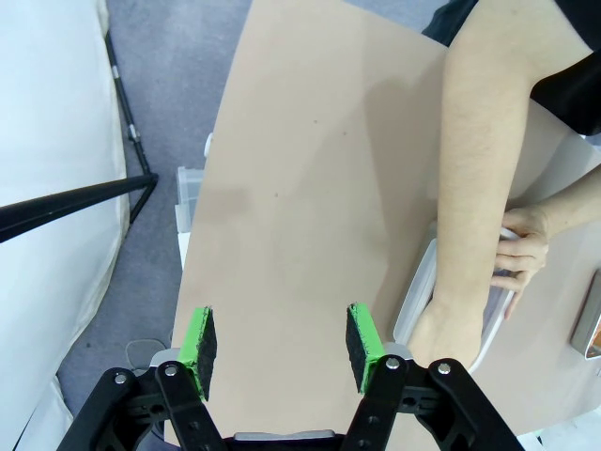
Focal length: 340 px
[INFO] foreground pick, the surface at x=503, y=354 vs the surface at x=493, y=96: the surface at x=493, y=96
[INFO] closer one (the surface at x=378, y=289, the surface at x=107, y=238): the surface at x=378, y=289
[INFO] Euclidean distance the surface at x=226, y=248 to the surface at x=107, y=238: 1064mm
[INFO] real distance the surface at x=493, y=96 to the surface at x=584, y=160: 381mm
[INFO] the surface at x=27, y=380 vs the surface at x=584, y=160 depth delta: 384mm
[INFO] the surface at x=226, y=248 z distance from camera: 355mm
